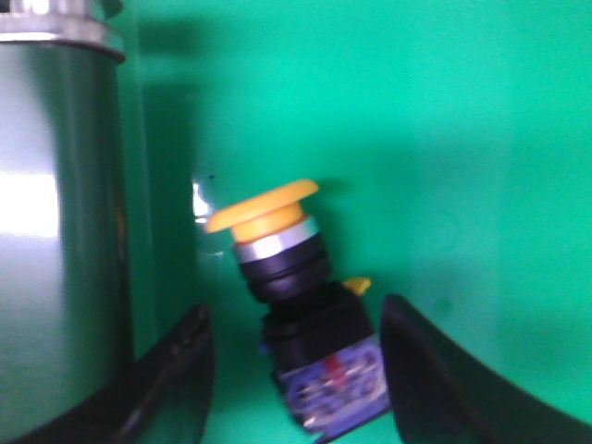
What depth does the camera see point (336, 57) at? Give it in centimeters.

That's 17.0 cm.

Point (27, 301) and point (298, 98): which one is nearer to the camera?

That would be point (27, 301).

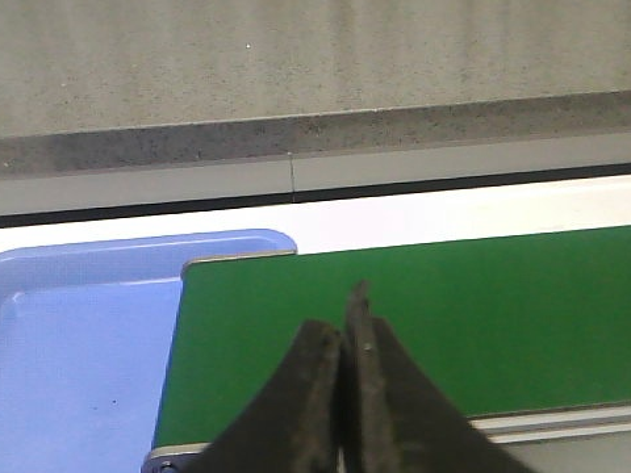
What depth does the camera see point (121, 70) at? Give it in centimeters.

That's 69.5 cm.

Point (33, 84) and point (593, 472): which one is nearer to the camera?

That would be point (593, 472).

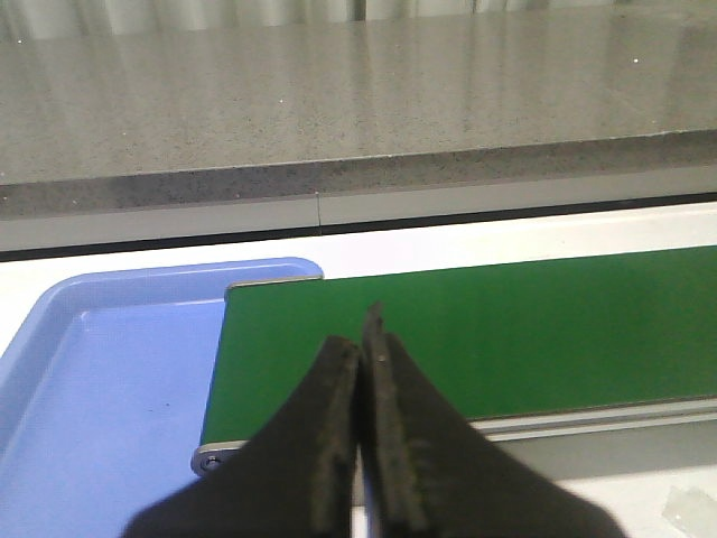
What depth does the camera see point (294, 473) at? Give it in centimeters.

That's 6.9 cm.

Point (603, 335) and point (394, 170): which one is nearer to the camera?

That would be point (603, 335).

